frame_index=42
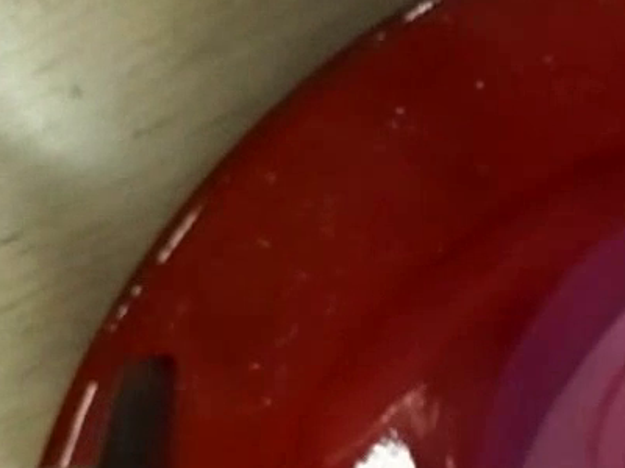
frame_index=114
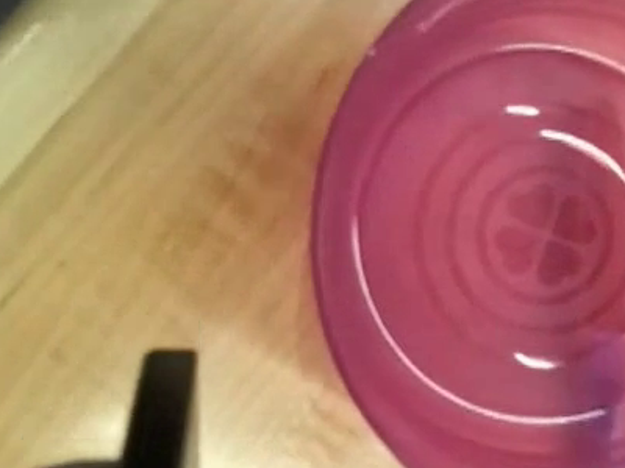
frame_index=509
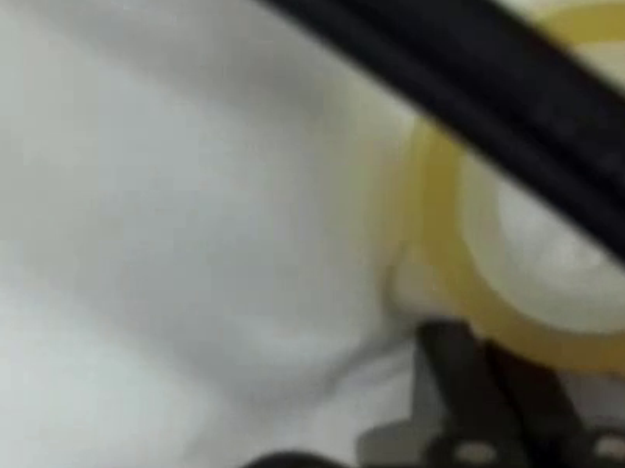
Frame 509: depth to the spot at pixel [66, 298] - 16.2 centimeters
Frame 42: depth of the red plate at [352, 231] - 18.0 centimeters
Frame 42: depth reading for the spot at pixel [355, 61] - 17.3 centimeters
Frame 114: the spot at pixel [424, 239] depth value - 22.0 centimeters
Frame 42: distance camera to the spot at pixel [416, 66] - 17.4 centimeters
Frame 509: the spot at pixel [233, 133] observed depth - 15.6 centimeters
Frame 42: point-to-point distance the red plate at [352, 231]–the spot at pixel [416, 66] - 2.7 centimeters
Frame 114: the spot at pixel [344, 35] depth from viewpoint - 25.7 centimeters
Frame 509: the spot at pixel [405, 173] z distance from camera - 15.9 centimeters
